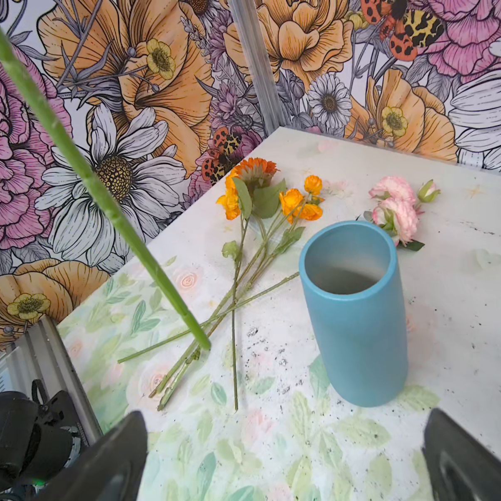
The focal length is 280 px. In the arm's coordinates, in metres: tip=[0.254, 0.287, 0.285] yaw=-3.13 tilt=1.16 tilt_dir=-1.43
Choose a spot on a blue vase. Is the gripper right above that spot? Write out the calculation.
Blue vase: at (349, 261)
Where the gripper would land: (352, 478)
Error right in the image: about 0.034 m
Error up in the image: about 0.133 m
Image right, in the arm's axes = (cos(yaw), sin(yaw)) = (cos(-3.13), sin(-3.13)) = (-1.000, -0.012)
Image up, in the arm's axes = (-sin(yaw), cos(yaw)) = (0.012, -1.000)
Move = error right * image right + error up * image up = 0.034 * (-1.000, -0.012) + 0.133 * (0.012, -1.000) = (-0.032, -0.133) m
New position = tip + move = (0.254, 0.287) + (-0.032, -0.133) = (0.222, 0.154) m
Length of the move = sqrt((-0.032)^2 + (-0.133)^2) = 0.137 m
Lined up (within 0.02 m)? 0.137 >= 0.02, so no
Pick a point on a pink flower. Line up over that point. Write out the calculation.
Pink flower: at (394, 186)
Where the gripper would land: (352, 478)
Error right in the image: about 0.128 m
Error up in the image: about 0.362 m
Image right, in the arm's axes = (cos(yaw), sin(yaw)) = (cos(-3.13), sin(-3.13)) = (-1.000, -0.012)
Image up, in the arm's axes = (-sin(yaw), cos(yaw)) = (0.012, -1.000)
Move = error right * image right + error up * image up = 0.128 * (-1.000, -0.012) + 0.362 * (0.012, -1.000) = (-0.124, -0.364) m
New position = tip + move = (0.254, 0.287) + (-0.124, -0.364) = (0.130, -0.077) m
Length of the move = sqrt((-0.124)^2 + (-0.364)^2) = 0.385 m
Already lined up (within 0.02 m)? 0.385 >= 0.02, so no
